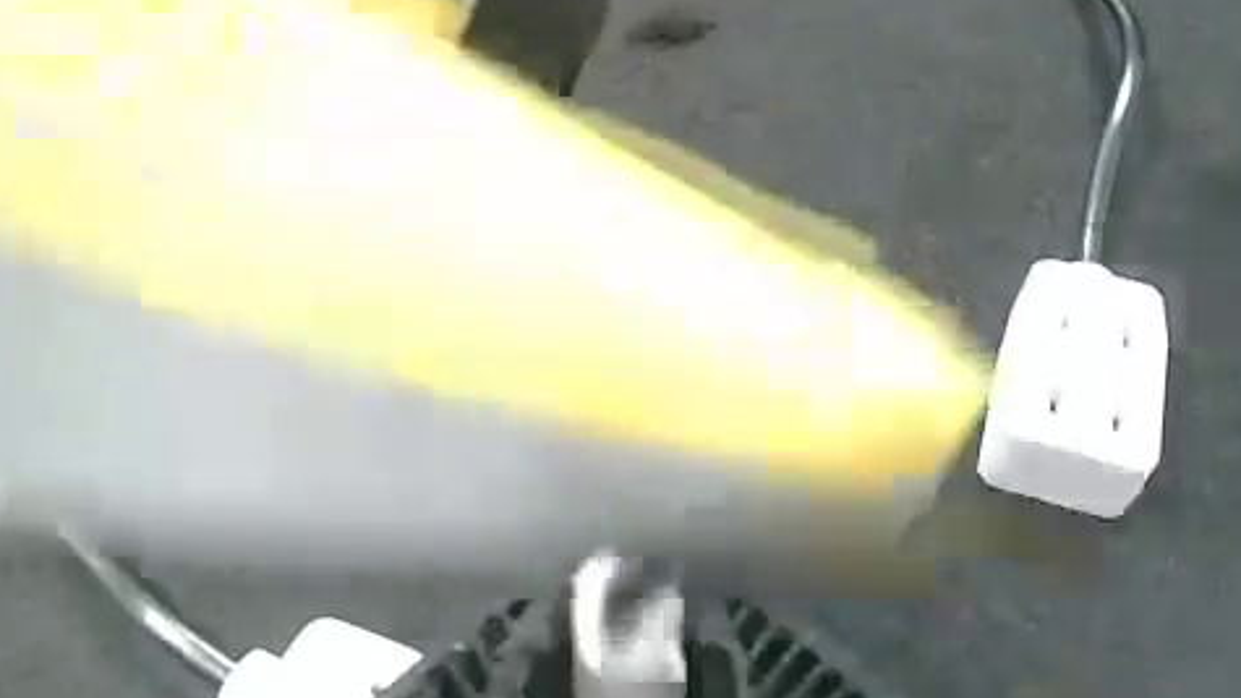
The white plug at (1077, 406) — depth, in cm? The depth is 22.4 cm.
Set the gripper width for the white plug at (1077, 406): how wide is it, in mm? Maybe 32 mm.
